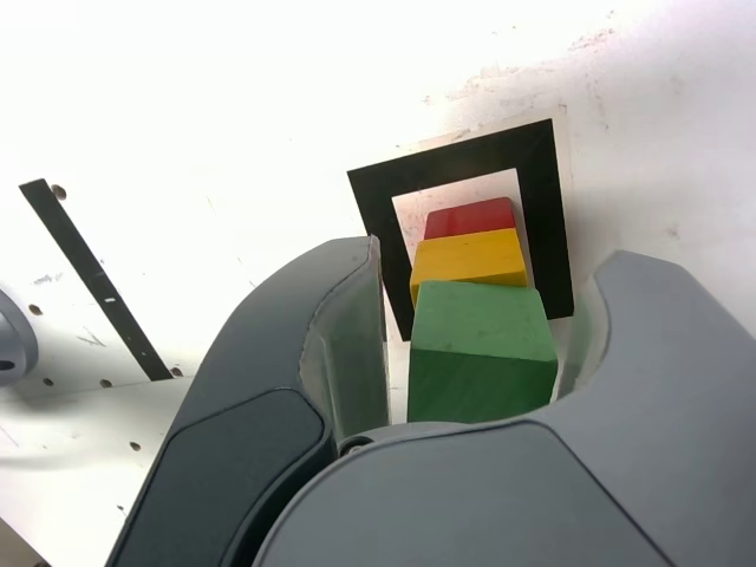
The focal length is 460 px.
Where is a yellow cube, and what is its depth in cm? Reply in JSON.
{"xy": [478, 256], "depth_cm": 17.1}
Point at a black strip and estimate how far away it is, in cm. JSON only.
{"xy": [38, 194], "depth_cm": 26.4}
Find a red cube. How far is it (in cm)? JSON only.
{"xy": [487, 215], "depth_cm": 20.8}
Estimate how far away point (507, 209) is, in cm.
20.9
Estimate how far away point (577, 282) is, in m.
0.24
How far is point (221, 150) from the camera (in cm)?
23.3
